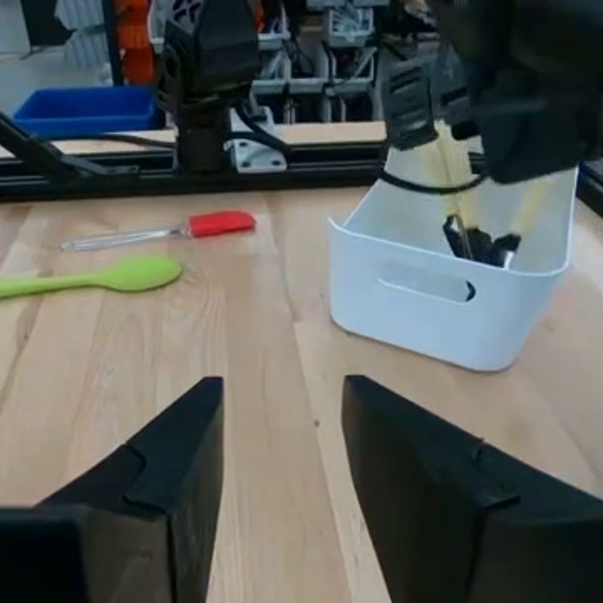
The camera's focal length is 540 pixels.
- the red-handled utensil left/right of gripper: left
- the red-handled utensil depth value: 19.2 inches
